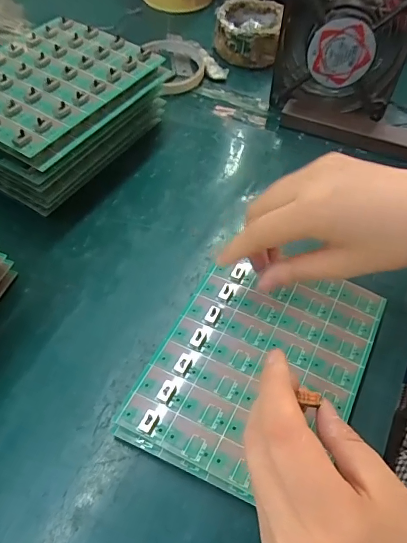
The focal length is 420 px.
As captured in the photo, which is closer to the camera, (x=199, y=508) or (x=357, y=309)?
(x=199, y=508)

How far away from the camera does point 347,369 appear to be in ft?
0.87

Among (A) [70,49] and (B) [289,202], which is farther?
(A) [70,49]

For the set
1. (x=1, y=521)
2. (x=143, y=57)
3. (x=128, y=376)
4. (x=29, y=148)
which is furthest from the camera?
(x=143, y=57)

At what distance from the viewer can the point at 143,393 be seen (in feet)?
0.82

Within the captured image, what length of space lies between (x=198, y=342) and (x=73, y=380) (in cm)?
8.6

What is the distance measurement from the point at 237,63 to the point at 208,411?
0.42 meters

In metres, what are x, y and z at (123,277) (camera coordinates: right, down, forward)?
(-0.061, 0.006, 0.320)

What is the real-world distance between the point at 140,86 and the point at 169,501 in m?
0.33

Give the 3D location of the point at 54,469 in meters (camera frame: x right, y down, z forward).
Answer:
(-0.088, 0.117, 0.235)

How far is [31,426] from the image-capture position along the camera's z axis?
247 mm

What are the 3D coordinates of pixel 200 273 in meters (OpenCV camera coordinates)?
(-0.002, 0.003, 0.328)

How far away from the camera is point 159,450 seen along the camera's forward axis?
0.754 ft

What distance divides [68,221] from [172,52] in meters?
0.28

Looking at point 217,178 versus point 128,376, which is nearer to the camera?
point 128,376

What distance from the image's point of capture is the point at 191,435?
0.767 ft

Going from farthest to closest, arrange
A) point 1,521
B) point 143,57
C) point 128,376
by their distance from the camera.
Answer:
point 143,57
point 128,376
point 1,521

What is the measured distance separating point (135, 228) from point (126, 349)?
4.37 inches

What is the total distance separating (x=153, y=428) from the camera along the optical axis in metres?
0.23

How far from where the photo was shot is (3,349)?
276mm

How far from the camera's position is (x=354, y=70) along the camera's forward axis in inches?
16.69

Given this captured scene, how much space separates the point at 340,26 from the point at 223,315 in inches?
11.56

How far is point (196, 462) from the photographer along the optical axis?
8.80 inches
